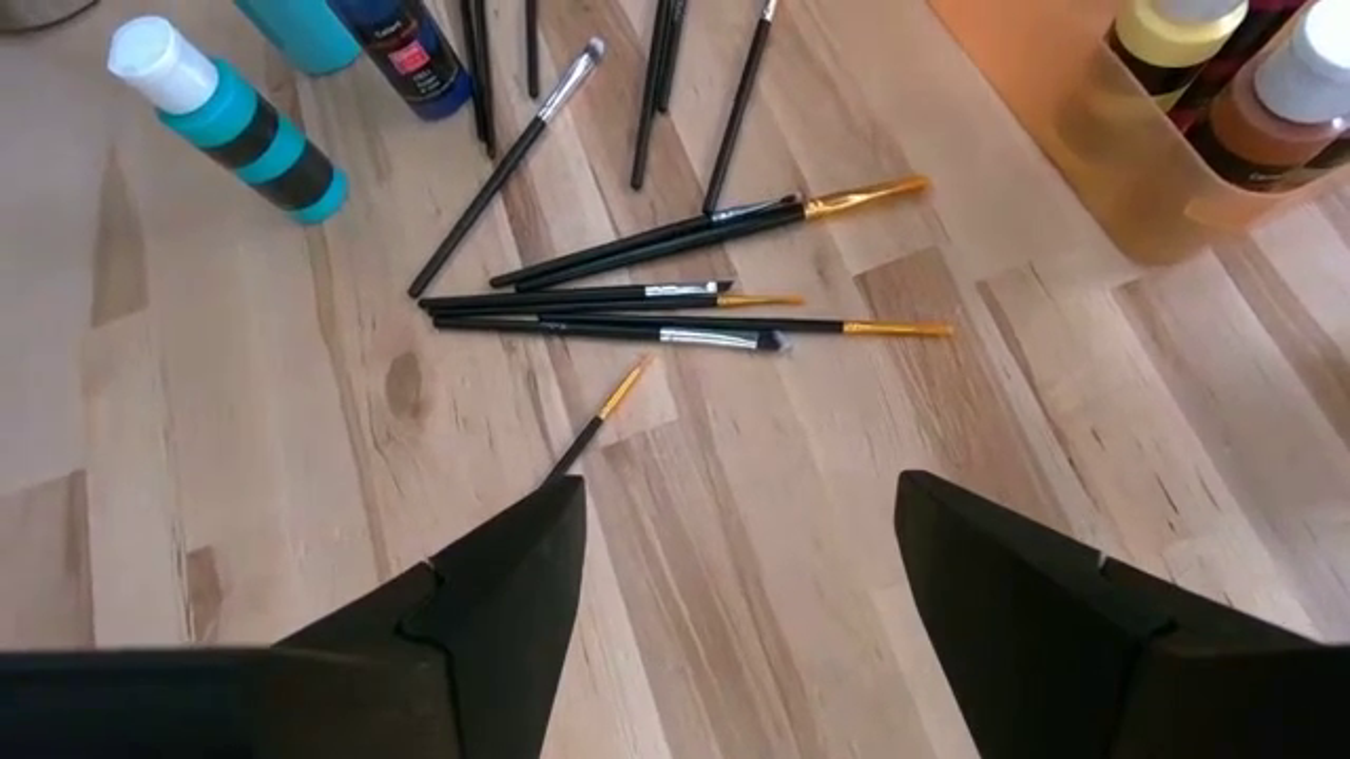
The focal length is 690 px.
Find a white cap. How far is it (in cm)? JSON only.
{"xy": [157, 62], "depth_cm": 24.1}
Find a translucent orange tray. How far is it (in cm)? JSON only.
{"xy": [1165, 207], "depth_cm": 23.7}
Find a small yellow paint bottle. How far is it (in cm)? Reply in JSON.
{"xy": [1169, 32], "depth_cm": 21.6}
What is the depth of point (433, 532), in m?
0.281
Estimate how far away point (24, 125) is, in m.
0.376
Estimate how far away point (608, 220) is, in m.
0.310
